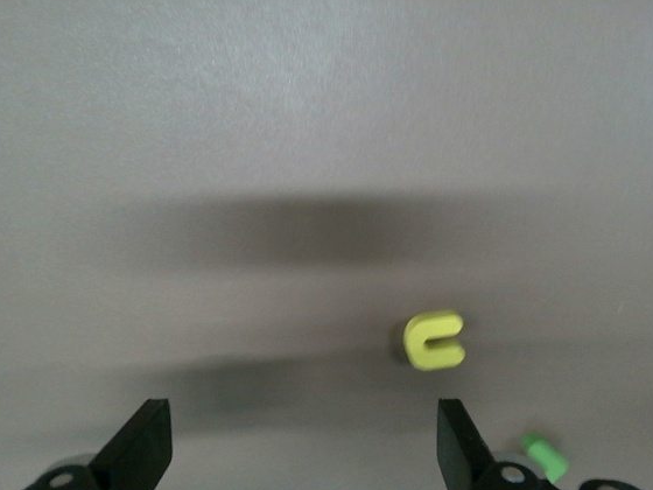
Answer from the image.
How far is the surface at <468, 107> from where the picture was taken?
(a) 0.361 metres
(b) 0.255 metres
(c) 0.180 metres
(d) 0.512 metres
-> c
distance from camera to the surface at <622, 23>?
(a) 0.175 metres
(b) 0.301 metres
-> a
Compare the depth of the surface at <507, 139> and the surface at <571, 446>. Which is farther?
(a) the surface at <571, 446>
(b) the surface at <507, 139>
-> a
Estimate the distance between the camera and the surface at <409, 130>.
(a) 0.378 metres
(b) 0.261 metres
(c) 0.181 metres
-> c
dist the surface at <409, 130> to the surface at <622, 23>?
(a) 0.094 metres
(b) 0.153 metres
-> a
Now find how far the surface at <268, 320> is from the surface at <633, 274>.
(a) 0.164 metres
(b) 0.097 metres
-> a
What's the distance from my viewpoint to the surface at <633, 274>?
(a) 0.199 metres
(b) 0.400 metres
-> a
